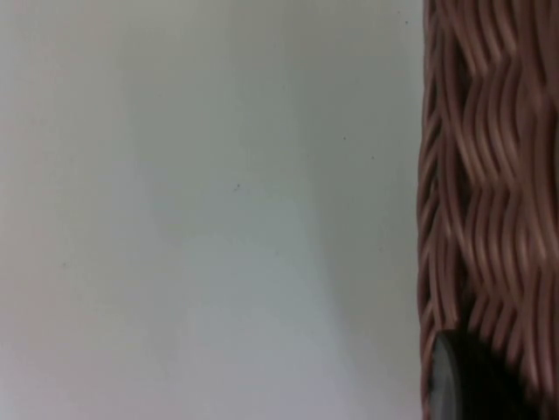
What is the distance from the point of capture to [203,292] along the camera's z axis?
240 millimetres

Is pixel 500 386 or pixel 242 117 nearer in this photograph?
pixel 500 386

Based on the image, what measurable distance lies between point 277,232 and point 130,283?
0.234 feet

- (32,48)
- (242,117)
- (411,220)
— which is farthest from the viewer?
(411,220)

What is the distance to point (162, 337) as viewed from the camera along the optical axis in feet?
0.763

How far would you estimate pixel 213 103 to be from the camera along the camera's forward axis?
0.244 meters

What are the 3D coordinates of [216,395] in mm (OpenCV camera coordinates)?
(-30, 80, 244)

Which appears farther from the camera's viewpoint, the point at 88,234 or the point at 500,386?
the point at 88,234

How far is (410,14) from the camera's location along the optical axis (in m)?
0.296

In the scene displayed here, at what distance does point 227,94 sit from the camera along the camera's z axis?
24.7cm

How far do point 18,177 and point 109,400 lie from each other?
0.097 meters

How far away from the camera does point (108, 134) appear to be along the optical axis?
22.4cm

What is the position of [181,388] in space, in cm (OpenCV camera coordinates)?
(-4.5, 7.4, 23.6)

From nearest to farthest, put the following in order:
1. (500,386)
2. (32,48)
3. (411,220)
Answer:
(500,386) < (32,48) < (411,220)

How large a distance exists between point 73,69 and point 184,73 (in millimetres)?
46

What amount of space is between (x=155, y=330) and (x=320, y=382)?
8.8cm

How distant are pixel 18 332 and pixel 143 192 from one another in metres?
0.072

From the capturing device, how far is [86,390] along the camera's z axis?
0.220 metres

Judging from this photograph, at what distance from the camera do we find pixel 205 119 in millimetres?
242

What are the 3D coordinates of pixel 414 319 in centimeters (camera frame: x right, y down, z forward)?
(7.2, 5.5, 29.4)

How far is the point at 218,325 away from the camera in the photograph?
0.243m

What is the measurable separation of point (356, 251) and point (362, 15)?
123 mm
